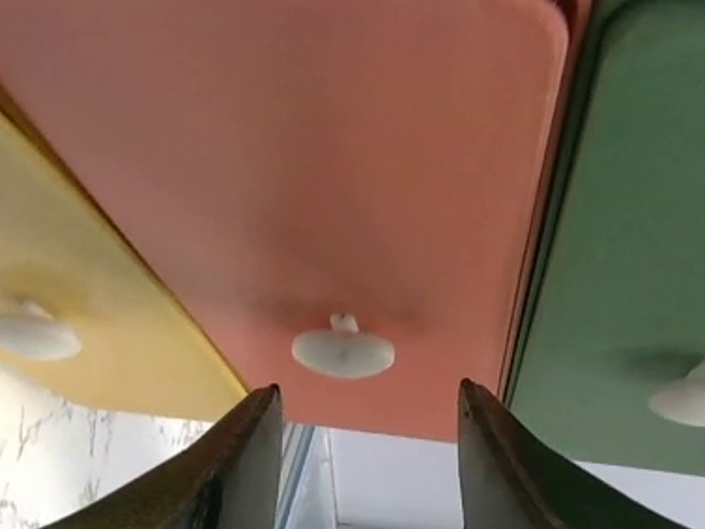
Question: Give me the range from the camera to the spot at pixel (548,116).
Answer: 8.4 centimetres

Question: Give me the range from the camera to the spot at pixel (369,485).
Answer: 78.1 centimetres

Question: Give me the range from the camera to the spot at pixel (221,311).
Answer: 15.4 centimetres

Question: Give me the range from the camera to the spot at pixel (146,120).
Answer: 9.6 centimetres

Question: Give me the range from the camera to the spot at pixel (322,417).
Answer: 21.8 centimetres

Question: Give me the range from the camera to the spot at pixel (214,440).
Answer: 10.9 centimetres

